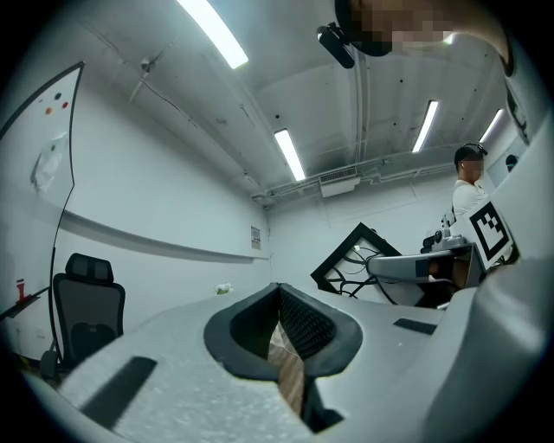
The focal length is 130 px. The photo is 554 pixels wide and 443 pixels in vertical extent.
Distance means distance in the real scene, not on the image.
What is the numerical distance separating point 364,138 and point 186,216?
3.63 metres

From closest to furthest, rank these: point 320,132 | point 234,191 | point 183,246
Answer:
point 183,246, point 320,132, point 234,191

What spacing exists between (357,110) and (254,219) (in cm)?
327.9

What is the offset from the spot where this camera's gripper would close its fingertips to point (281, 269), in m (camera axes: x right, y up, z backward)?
(0.042, -1.320, -3.375)

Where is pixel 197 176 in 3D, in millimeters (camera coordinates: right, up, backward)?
(-1357, 732, -1884)

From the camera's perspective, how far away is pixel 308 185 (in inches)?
129.85

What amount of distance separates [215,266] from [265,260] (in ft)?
5.34

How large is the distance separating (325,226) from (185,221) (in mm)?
3149

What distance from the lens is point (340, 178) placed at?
2.83 meters

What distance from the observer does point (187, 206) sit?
1623mm

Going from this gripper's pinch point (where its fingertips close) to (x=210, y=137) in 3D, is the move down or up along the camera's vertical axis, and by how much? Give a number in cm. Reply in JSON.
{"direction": "up", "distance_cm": 133.3}

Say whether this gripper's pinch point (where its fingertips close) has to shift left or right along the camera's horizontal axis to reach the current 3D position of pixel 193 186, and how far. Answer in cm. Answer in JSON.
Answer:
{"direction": "left", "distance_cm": 135.4}

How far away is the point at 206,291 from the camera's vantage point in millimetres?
1714

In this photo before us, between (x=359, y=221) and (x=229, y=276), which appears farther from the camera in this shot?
(x=359, y=221)

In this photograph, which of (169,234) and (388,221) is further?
(388,221)

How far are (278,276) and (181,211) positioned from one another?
287.4cm

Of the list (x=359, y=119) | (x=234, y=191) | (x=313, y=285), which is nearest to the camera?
(x=359, y=119)

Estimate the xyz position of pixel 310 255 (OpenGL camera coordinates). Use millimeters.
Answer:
(808, -946, -3352)

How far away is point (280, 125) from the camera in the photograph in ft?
6.60

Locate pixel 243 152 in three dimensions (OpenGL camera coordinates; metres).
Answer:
(-0.712, 1.329, -2.340)

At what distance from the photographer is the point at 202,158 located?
2.02m

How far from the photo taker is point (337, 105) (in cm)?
170.3

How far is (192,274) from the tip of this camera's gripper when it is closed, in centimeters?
208.2

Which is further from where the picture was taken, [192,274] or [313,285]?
[313,285]

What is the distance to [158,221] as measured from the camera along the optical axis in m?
1.20

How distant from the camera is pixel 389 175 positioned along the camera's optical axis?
102.91 inches

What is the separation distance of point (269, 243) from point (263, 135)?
2.84 metres
